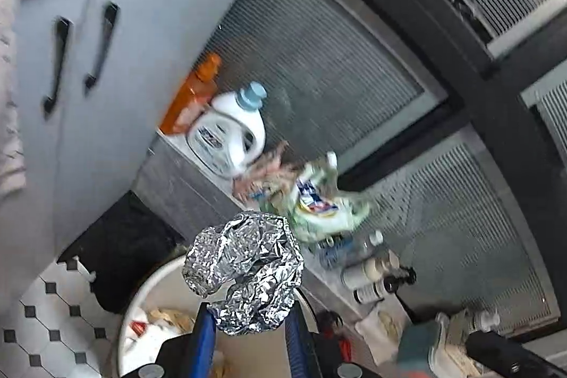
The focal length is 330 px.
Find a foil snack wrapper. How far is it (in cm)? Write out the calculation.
Pixel: (255, 251)
Opposite edges: (224, 224), (270, 329)
Apparent size = √((270 − 224)² + (329 − 224)²) = 115 px
Actual size ≈ 4.1 cm
Depth = focal length × actual size ÷ apparent size = 330 × 4.1 ÷ 115 = 11.8 cm
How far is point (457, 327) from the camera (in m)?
0.818
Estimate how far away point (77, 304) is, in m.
0.860
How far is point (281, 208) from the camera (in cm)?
79.2
